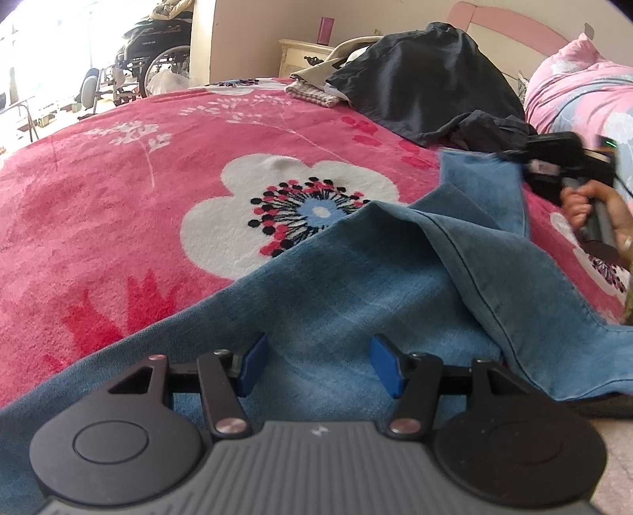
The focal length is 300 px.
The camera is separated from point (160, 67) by 1289 millimetres.
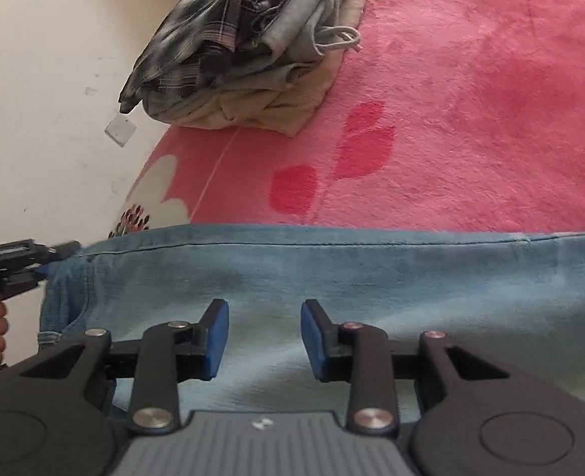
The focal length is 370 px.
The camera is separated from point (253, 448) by 53 millimetres.
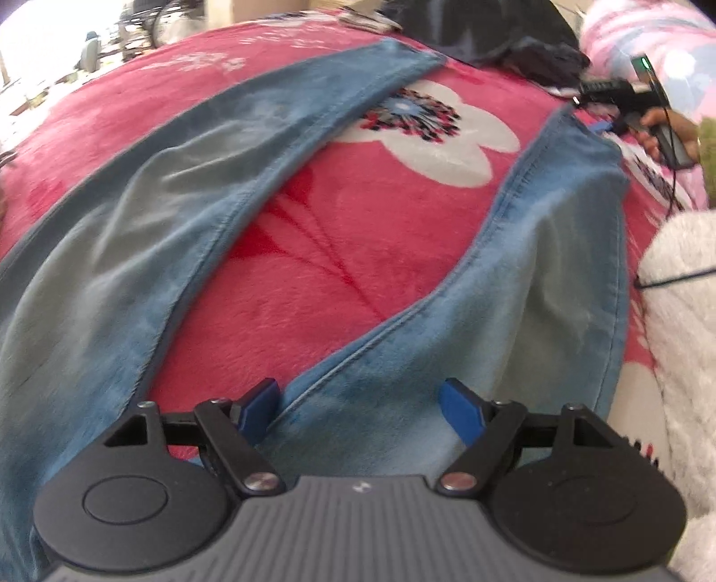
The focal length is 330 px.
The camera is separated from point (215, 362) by 155 millimetres.
